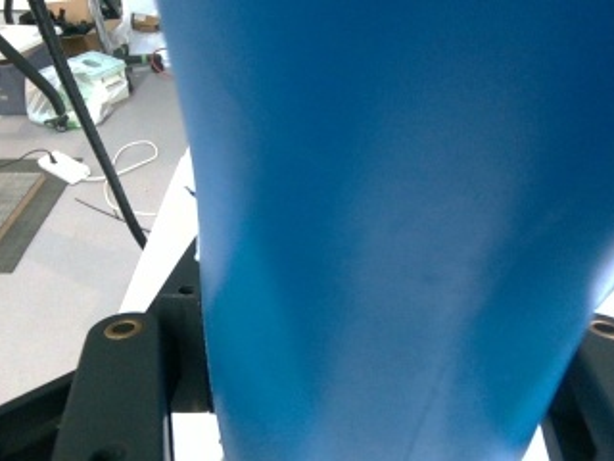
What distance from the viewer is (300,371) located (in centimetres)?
6.1

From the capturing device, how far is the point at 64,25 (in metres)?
2.238

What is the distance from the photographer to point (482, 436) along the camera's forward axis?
0.222ft

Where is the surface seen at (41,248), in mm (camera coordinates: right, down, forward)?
(-872, 60, 1340)

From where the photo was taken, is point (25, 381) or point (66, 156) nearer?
point (25, 381)

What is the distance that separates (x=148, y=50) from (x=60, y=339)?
178.3 cm

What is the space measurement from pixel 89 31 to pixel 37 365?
1.961 metres

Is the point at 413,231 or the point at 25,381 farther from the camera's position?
the point at 25,381

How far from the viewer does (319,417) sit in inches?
2.57

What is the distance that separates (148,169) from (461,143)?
1.718 m

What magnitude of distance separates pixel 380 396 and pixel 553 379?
28mm

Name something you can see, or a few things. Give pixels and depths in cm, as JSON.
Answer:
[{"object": "blue bottle", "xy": [409, 210], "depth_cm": 4.5}]

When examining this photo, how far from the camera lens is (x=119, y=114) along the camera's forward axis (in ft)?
6.443

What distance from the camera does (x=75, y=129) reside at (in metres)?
1.863

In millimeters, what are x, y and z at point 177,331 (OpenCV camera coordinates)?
(-25, 20, 81)

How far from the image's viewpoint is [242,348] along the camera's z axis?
0.213ft

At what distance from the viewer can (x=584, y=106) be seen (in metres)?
0.038
